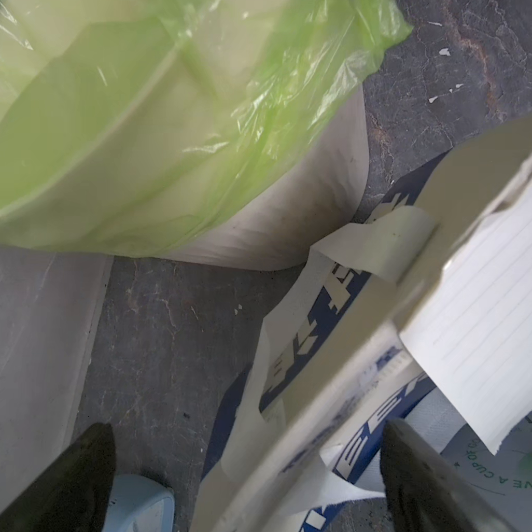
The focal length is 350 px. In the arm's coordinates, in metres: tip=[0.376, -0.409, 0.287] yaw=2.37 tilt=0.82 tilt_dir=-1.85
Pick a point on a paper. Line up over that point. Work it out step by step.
Paper: pixel (507, 323)
Spot straight below the gripper: (372, 367)
Gap right in the picture ≈ 0.070 m
Gap up in the picture ≈ 0.031 m
Picture right, in the arm's axes = (cos(yaw), sin(yaw)) = (cos(2.37), sin(2.37)) = (-0.717, 0.697)
Picture up, in the arm's axes = (-sin(yaw), cos(yaw)) = (-0.697, -0.717)
Move = gap right × picture right + gap up × picture up = 0.070 × (-0.717, 0.697) + 0.031 × (-0.697, -0.717) = (-0.072, 0.027) m
Target = tip + move = (0.376, -0.409) + (-0.072, 0.027) = (0.304, -0.382) m
Length of the move = √((-0.072)² + 0.027²) = 0.077 m
Lined up before the move (within 0.02 m)? 0.077 ≥ 0.02, so no
